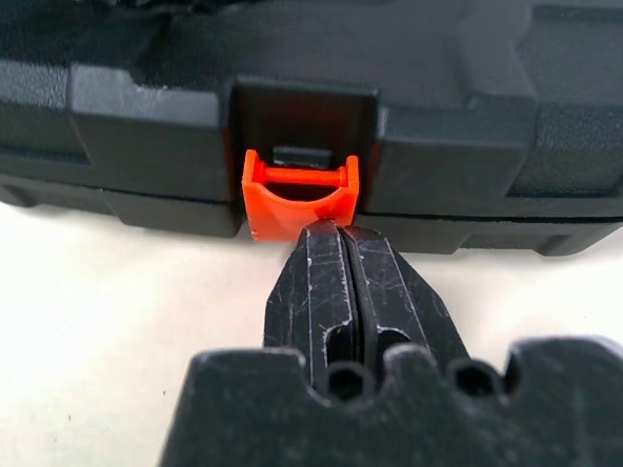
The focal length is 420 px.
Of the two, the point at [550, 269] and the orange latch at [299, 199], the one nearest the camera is the orange latch at [299, 199].
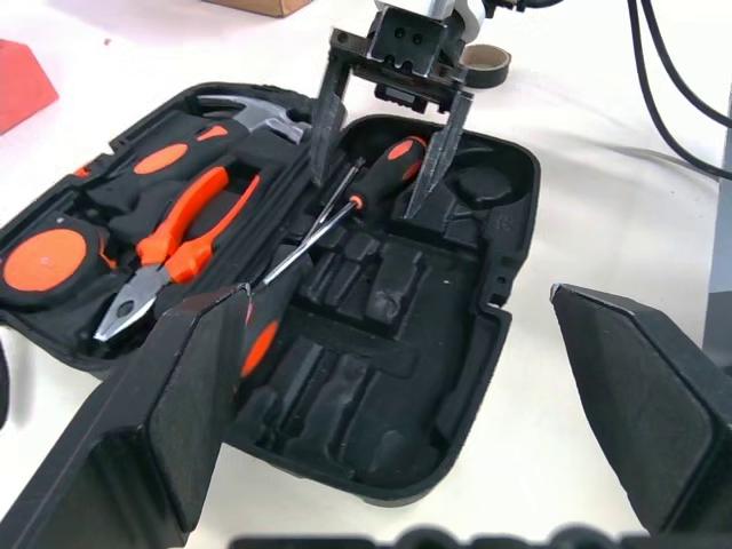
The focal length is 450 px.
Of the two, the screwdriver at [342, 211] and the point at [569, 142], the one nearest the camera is the screwdriver at [342, 211].
